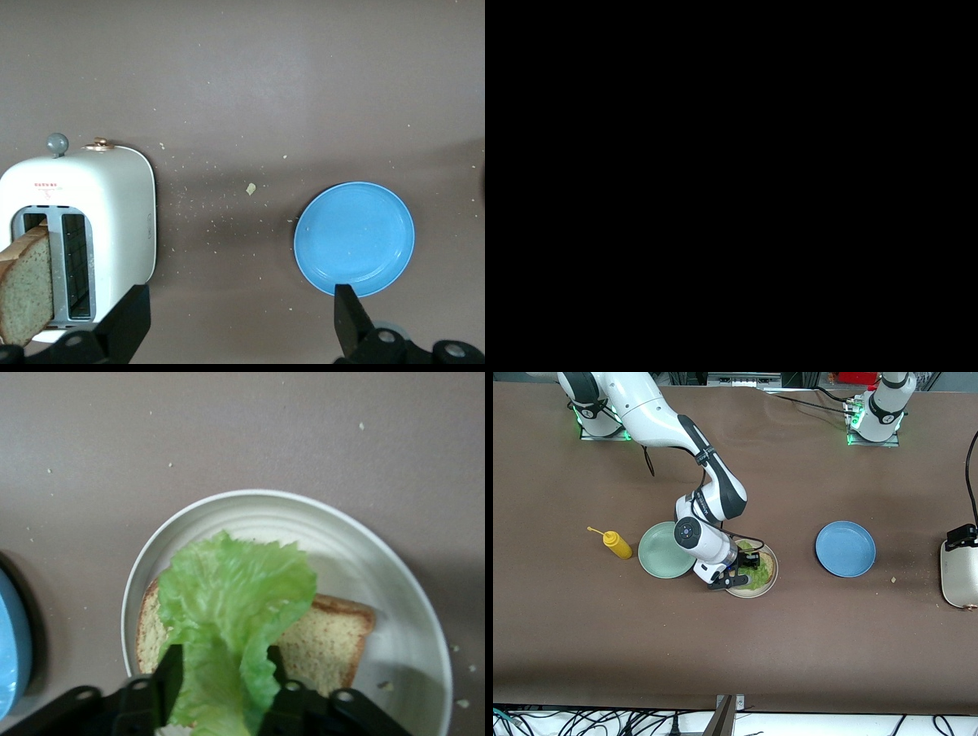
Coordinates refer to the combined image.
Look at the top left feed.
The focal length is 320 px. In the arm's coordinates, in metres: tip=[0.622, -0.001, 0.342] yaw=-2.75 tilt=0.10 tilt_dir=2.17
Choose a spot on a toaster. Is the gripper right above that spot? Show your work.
Toaster: pixel (78, 233)
Where the gripper would land: (252, 171)
Offset right in the image: about -0.211 m
Offset up in the image: about -0.048 m
Image right, in the arm's axes = (cos(yaw), sin(yaw)) = (cos(-2.75), sin(-2.75)) = (-0.924, -0.382)
Image up, in the arm's axes = (-sin(yaw), cos(yaw)) = (0.382, -0.924)
Move = offset right * image right + offset up * image up = -0.211 * (-0.924, -0.382) + (-0.048) * (0.382, -0.924) = (0.177, 0.125) m
New position = tip + move = (0.622, -0.001) + (0.177, 0.125) = (0.799, 0.124) m
Length of the move = sqrt(0.177^2 + 0.125^2) = 0.217 m
Lined up (within 0.02 m)? 0.217 >= 0.02, so no
